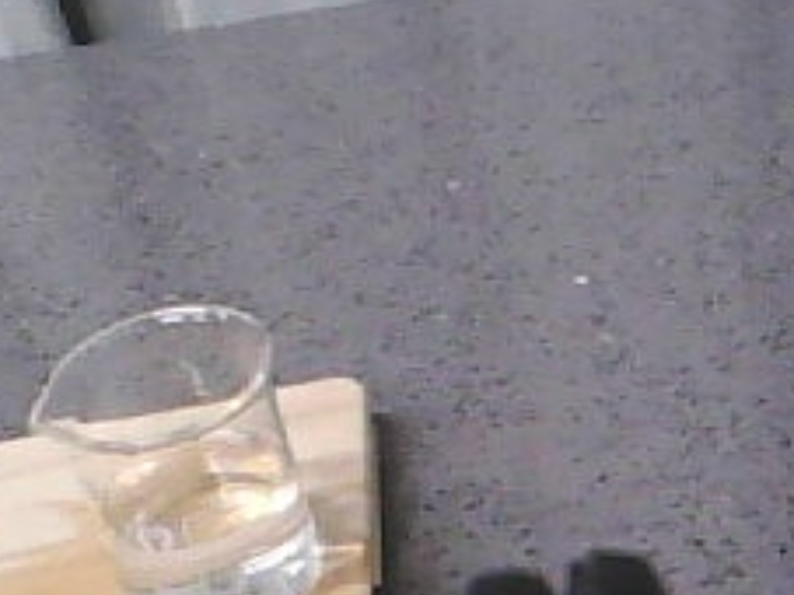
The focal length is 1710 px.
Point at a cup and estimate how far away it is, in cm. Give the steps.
Location: (162, 400)
Endpoints: (107, 525), (283, 424)
Apparent span = sqrt((283 - 107)^2 + (525 - 424)^2) = 203 px
True span ≈ 4.2 cm
Depth = focal length * true span / apparent span = 1710 * 4.2 / 203 = 35.4 cm
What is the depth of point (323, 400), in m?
0.453
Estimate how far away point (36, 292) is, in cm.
56.2
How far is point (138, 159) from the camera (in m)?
0.634
